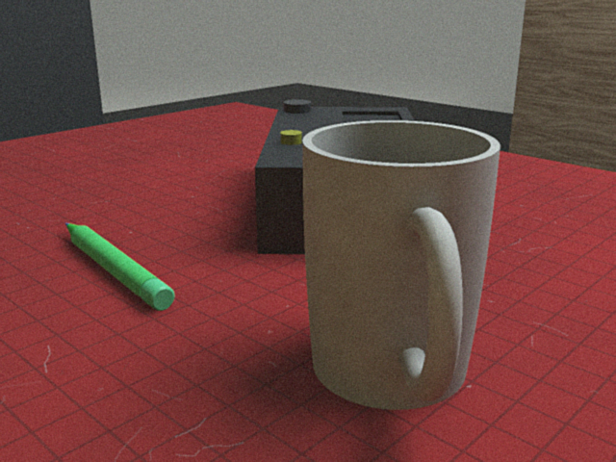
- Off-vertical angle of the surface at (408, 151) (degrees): 0 degrees
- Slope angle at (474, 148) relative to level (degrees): 90 degrees
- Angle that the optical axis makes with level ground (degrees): 21 degrees
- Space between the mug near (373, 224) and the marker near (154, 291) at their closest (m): 0.081 metres
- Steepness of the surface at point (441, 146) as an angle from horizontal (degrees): 90 degrees
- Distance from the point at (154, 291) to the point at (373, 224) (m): 0.143 metres
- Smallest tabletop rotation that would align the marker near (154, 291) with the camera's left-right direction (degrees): 52 degrees
